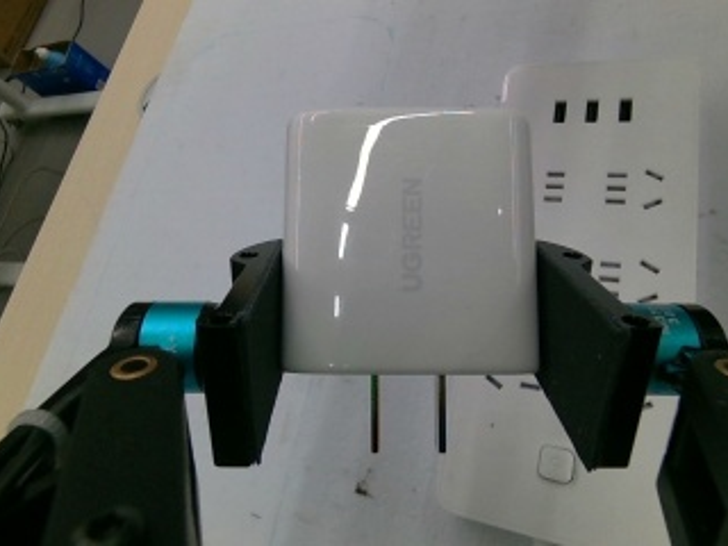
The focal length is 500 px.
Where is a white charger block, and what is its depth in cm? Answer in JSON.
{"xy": [410, 244], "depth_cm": 7.9}
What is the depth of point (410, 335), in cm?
7.9
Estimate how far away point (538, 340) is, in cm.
8.5
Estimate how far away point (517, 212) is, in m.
0.081
